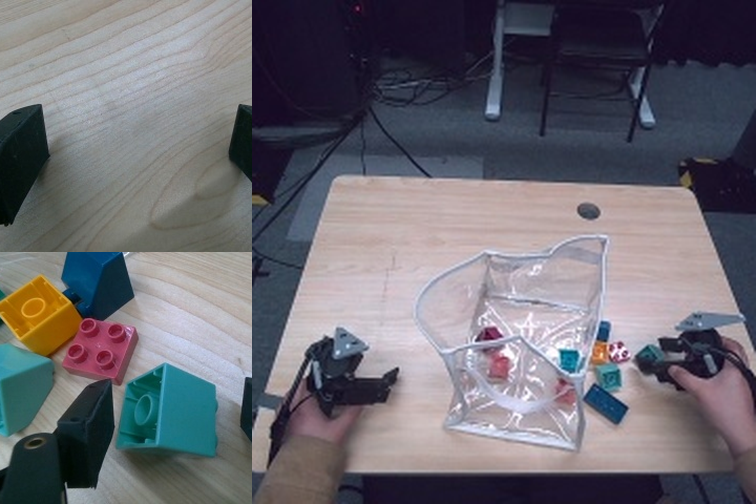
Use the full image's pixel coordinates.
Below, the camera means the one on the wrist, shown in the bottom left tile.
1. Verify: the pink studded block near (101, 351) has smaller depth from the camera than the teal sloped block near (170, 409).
no
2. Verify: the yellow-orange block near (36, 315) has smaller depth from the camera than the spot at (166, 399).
no
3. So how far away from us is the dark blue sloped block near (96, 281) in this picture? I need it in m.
0.121
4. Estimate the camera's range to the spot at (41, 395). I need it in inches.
4.9
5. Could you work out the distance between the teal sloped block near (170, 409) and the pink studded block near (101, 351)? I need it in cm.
5.2
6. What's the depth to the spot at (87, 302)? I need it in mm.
130
